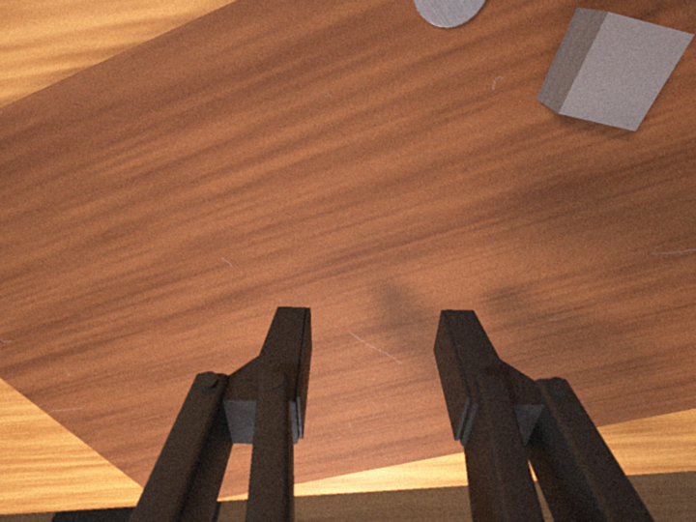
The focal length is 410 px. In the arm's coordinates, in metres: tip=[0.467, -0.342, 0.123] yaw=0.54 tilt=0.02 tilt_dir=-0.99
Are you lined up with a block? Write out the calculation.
Block: pixel (611, 68)
Going straight down, the gripper lands at: (367, 239)
Error right in the picture ≈ 0.064 m
Error up in the picture ≈ 0.068 m
Picture right, in the arm's axes = (cos(yaw), sin(yaw)) = (cos(0.54), sin(0.54)) = (0.858, 0.514)
Picture up, in the arm's axes = (-sin(yaw), cos(yaw)) = (-0.514, 0.858)
Move = error right × picture right + error up × picture up = 0.064 × (0.858, 0.514) + 0.068 × (-0.514, 0.858) = (0.020, 0.091) m
Target = tip + move = (0.467, -0.342) + (0.020, 0.091) = (0.487, -0.251) m
Length of the move = √(0.020² + 0.091²) = 0.093 m
Lined up (within 0.02 m)? 0.093 ≥ 0.02, so no
